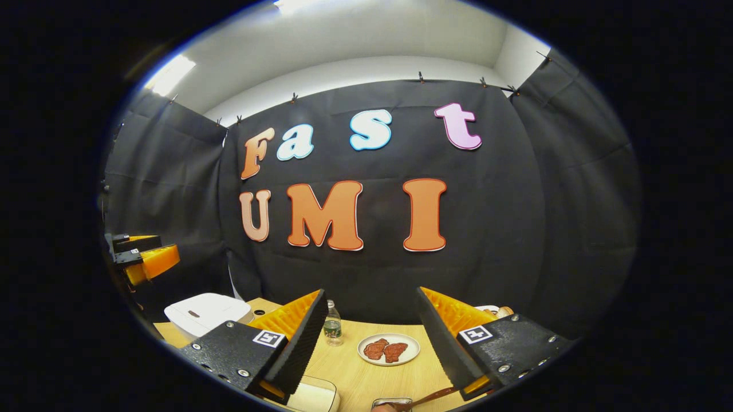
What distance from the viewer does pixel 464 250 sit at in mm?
617

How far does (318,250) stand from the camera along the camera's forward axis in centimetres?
75.4

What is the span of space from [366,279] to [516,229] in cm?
66.8

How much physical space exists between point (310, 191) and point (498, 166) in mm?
818

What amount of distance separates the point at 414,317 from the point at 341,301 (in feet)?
1.08

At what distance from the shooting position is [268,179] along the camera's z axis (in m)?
0.81

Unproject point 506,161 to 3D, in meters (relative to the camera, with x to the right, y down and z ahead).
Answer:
(0.593, -0.234, 0.595)

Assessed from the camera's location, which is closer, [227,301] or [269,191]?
[227,301]

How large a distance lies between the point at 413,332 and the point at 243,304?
24.37 inches

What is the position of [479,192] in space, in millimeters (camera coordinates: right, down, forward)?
(436, -77, 620)

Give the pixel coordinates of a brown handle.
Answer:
(430, 396)

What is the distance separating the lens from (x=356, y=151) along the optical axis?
0.74 meters

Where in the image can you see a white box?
(312, 398)

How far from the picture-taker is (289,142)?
2.597 ft

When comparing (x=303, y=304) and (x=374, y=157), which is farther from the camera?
(x=374, y=157)

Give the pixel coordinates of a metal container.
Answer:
[392, 403]

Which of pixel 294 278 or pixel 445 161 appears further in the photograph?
pixel 294 278

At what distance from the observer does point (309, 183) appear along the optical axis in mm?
768

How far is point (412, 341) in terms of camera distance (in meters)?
0.46

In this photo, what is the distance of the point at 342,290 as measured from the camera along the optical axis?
28.32 inches

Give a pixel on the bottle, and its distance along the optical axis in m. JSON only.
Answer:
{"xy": [331, 326], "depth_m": 0.464}
